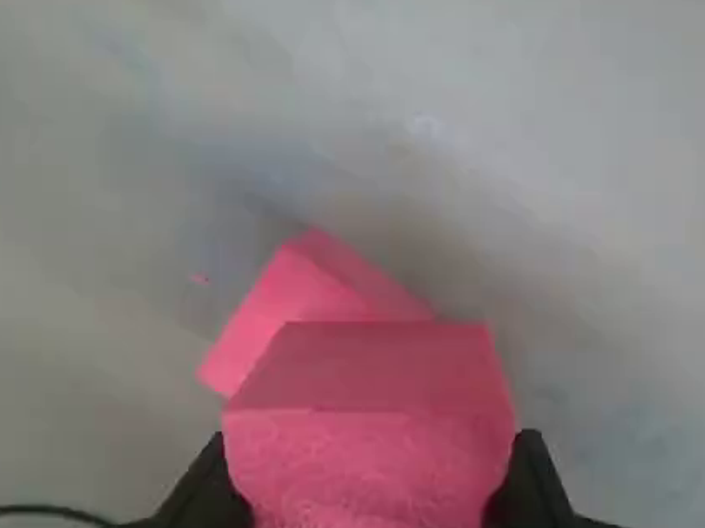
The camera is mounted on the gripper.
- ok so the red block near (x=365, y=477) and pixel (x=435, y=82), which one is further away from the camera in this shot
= pixel (x=435, y=82)
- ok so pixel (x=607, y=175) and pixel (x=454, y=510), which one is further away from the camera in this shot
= pixel (x=607, y=175)
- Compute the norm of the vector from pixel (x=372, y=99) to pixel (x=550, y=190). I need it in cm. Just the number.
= 8.4
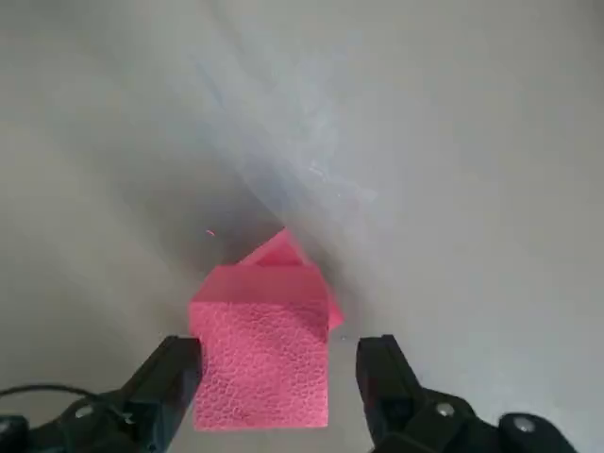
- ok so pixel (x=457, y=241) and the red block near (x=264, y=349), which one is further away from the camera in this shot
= pixel (x=457, y=241)
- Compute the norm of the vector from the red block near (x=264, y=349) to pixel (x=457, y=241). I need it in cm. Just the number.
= 18.6
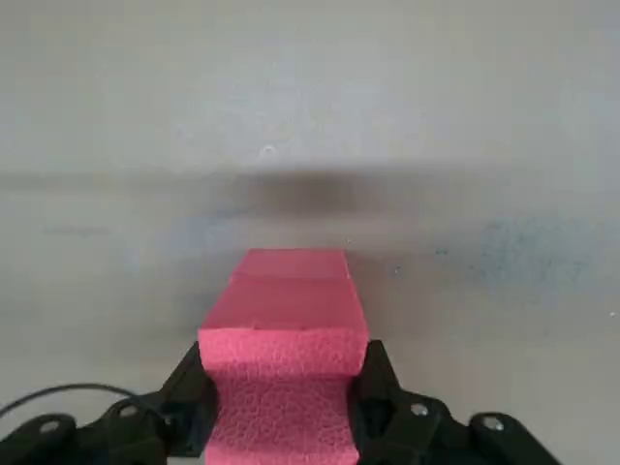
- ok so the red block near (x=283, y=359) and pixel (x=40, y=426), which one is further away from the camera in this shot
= red block near (x=283, y=359)
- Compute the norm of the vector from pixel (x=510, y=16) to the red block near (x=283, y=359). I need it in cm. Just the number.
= 23.1
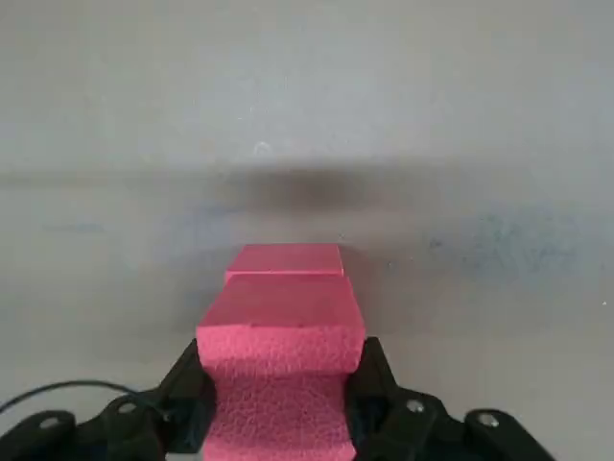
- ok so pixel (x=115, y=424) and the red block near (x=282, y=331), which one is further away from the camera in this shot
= red block near (x=282, y=331)
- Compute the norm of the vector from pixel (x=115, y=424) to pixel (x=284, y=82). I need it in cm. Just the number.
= 19.6
